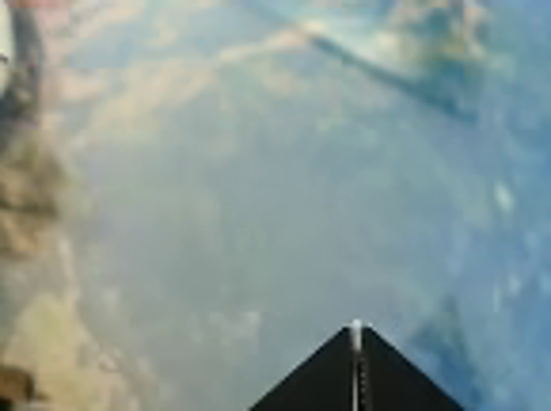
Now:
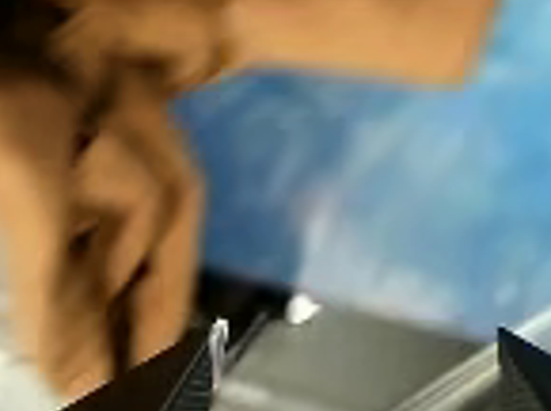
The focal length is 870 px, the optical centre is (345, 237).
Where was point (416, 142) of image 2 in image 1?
[543, 389]
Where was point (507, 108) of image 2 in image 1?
out of view
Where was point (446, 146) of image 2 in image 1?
out of view
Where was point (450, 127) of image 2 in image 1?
out of view
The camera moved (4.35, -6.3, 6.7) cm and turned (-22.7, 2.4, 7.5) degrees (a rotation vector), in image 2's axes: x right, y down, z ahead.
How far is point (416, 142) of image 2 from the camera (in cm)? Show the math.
Match in image 1: (543, 389)
Lens distortion: small
Corrected for the turn = (543, 389) rotated by (22.7, -2.4, -7.5) degrees = (503, 15)
Parallax in y = 15 - 142 = -127 px
Pixels from centre = 15 - 237 = -222 px
Depth = (focal length × move down - pixels from centre × move ahead) / parallax = (870 × (-6.3) - (-222) × 6.7) / (-127) = (-5481 - (-1487.4)) / (-127) = -3993.6 / (-127) = 31.4 cm
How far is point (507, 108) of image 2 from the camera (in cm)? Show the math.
Match in image 1: out of view, so can't triangulate
Depth ≈ 29.2 cm
